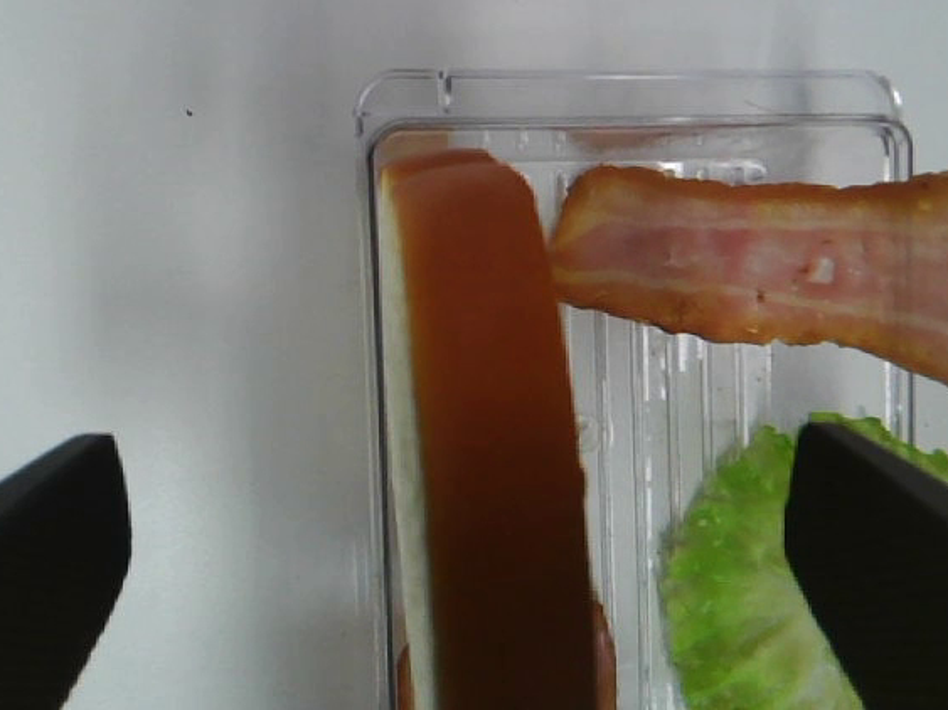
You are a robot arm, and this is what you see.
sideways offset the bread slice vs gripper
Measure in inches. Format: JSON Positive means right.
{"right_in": 0.1}
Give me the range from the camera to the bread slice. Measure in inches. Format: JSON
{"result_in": 3.7}
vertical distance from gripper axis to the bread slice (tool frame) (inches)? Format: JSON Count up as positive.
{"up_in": 0.9}
